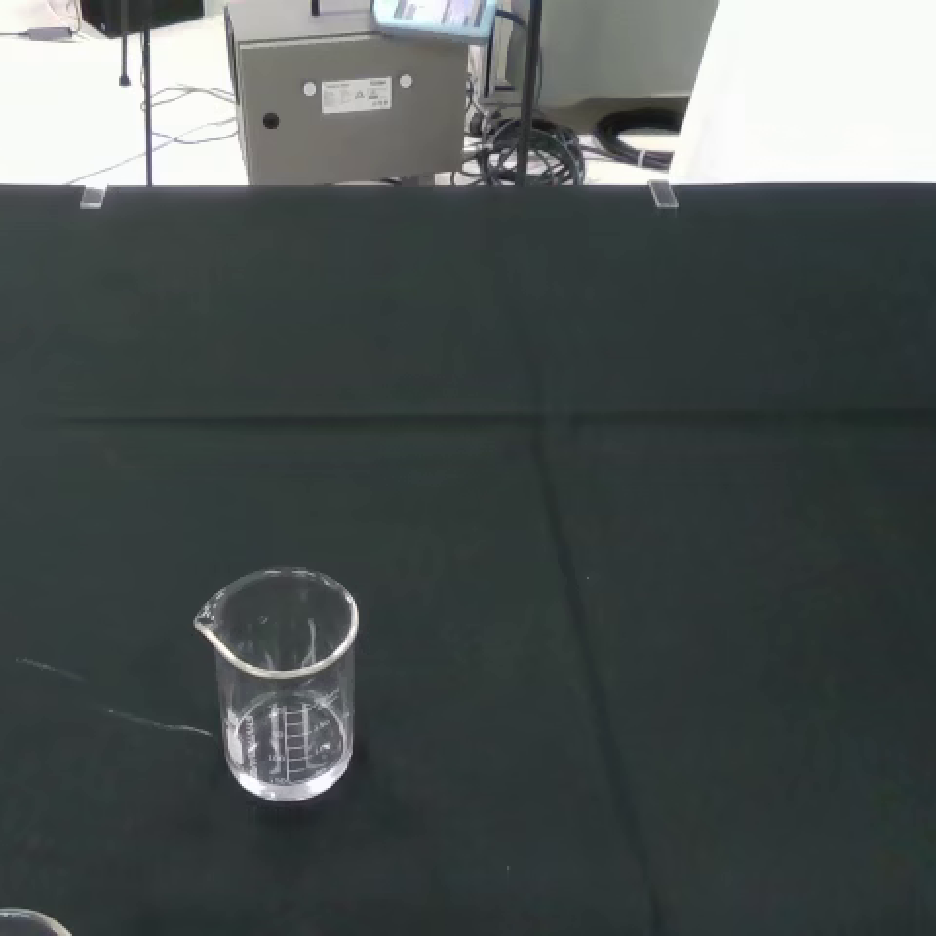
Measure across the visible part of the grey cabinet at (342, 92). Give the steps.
Actual span: about 43.1 cm
Edge pixels: (236, 92), (465, 92)
Apparent span = 465 - 236 = 229 px
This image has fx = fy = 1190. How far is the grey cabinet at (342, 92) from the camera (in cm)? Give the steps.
Depth = focal length * actual span / apparent span = 1190 * 43.1 / 229 = 224.0 cm
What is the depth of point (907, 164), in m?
1.398
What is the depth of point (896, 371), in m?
0.861
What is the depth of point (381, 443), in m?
0.784
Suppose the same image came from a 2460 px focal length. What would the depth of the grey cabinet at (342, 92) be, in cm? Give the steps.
Depth = focal length * actual span / apparent span = 2460 * 43.1 / 229 = 463.0 cm
